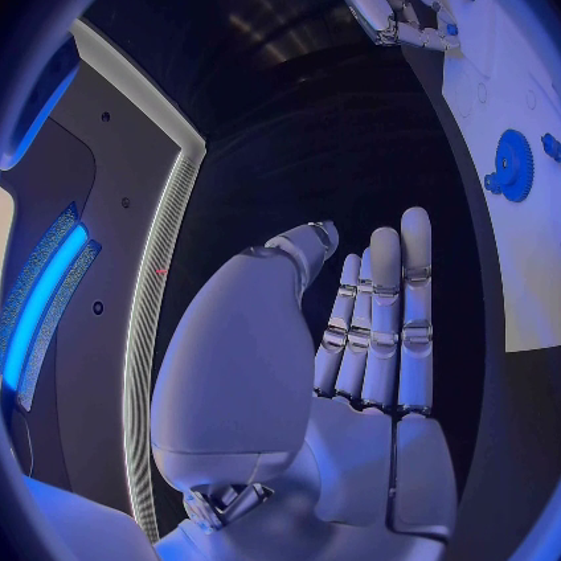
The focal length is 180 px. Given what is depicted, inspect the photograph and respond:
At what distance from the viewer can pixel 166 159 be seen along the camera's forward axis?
3.846ft

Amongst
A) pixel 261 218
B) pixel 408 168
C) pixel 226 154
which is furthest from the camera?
pixel 226 154

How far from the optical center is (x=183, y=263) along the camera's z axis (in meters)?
1.15

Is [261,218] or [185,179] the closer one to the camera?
[261,218]

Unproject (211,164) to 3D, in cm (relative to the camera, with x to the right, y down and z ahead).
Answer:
(-56.3, -74.0, 129.9)

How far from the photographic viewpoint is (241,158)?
3.695ft

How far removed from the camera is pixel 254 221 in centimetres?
92.3

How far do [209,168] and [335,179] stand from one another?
1023mm

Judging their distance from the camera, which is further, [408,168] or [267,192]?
[267,192]

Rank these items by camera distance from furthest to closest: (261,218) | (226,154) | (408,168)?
(226,154) > (261,218) > (408,168)

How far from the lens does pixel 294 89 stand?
1078mm

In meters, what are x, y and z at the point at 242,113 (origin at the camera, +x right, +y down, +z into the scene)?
(-0.331, -1.104, 1.258)

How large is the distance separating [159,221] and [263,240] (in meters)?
0.92

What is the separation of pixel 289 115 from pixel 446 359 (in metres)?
1.32

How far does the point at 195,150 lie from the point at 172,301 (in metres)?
1.03

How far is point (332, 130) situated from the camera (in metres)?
0.84

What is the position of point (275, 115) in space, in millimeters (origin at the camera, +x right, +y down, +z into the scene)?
(-51, -926, 1088)

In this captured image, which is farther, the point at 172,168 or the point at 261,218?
the point at 172,168

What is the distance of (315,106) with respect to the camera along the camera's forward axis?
0.95 metres

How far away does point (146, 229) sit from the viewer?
1113 millimetres

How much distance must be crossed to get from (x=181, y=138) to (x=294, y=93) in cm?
92.3

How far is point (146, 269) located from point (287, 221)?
1040mm

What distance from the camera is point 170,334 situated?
106.2 centimetres
